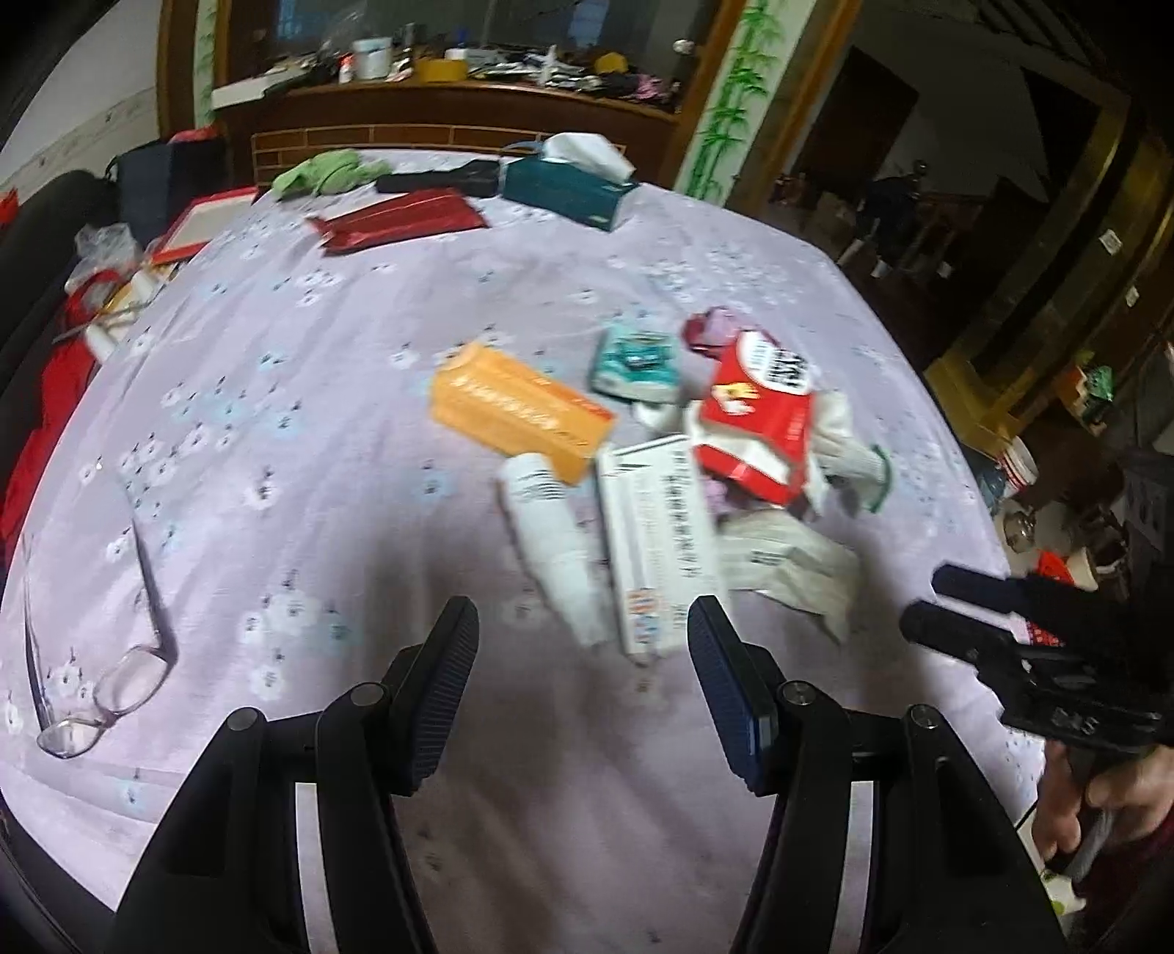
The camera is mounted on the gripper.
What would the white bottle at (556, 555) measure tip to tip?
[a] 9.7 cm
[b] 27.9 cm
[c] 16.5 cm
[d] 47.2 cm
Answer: [a]
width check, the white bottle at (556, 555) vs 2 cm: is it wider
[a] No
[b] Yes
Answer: [b]
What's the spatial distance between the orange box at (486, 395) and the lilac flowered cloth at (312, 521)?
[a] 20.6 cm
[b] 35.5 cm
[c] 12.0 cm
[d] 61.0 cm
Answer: [c]
